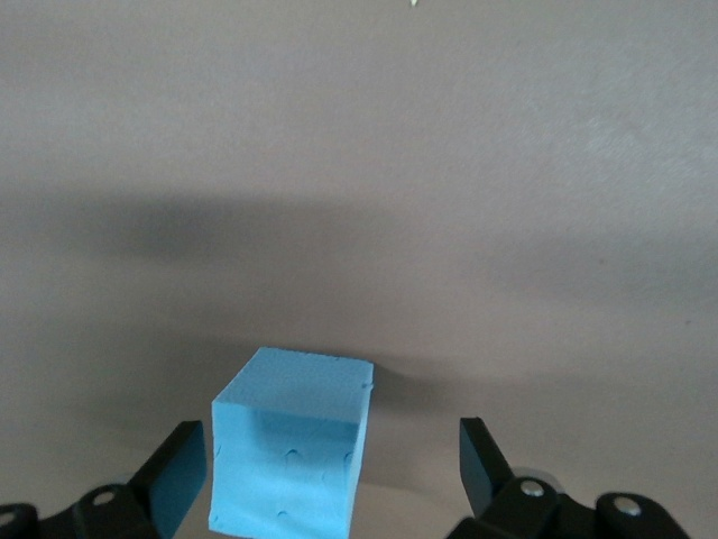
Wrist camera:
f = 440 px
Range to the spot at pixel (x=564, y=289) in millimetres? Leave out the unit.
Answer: 200
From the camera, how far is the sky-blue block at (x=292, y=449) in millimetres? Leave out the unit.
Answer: 163
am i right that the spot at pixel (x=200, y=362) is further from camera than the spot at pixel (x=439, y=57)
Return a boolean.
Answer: true
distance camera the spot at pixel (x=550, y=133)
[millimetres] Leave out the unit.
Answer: 188
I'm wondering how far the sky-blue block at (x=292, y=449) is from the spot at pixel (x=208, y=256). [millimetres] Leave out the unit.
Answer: 106
